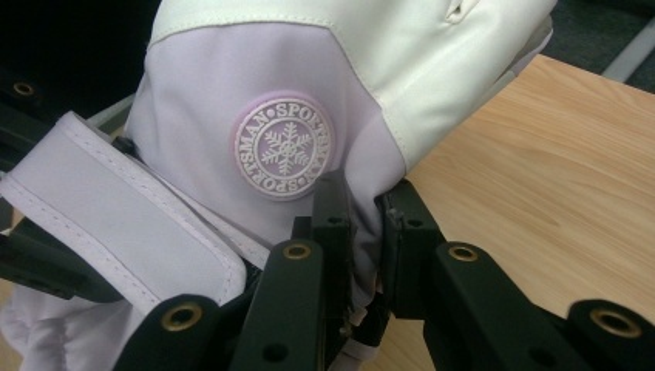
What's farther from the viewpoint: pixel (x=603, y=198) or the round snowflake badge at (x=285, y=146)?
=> Pixel (x=603, y=198)
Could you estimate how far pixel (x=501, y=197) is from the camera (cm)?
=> 28 centimeters
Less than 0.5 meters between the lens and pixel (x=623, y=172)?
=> Yes
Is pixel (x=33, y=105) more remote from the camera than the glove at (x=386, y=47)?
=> Yes
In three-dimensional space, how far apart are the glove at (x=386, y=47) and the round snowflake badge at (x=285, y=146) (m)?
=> 0.04 meters
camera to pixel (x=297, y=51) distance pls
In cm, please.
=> 9 centimeters
